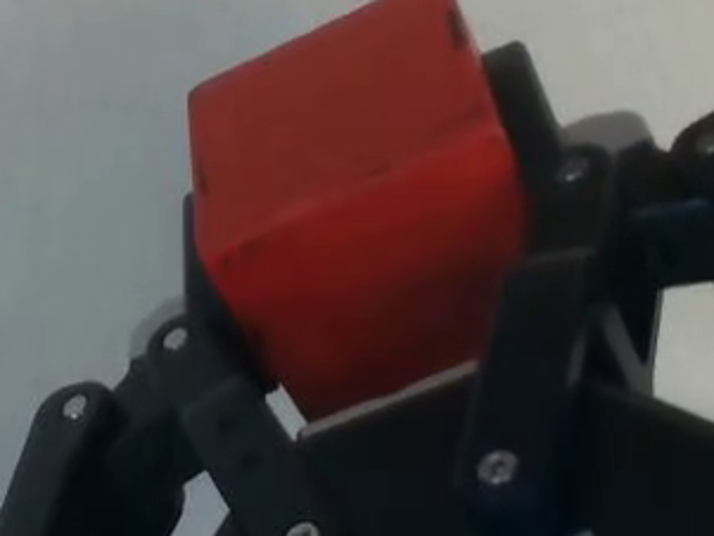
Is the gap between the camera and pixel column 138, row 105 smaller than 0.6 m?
Yes.

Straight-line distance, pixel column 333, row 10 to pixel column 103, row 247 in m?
0.111

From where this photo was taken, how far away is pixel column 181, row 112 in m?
0.448

